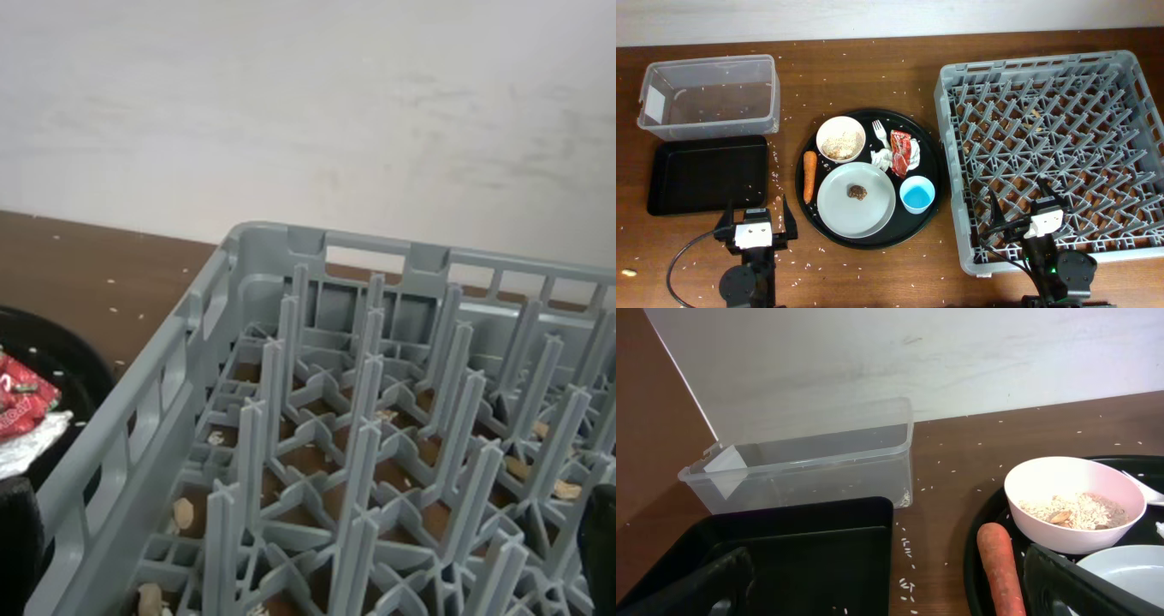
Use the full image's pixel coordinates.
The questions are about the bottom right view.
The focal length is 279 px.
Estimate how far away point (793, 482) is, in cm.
34.5
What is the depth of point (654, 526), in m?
0.45
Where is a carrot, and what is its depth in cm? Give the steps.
Position in the image: (999, 570)
Edge pixels: (986, 573), (1015, 567)
Apparent size = sqrt((1015 - 986)**2 + (573 - 567)**2) = 30 px
Actual size ~ 2.5 cm
Depth = focal length * actual size / apparent size = 279 * 2.5 / 30 = 23.2 cm
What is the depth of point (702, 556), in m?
0.36
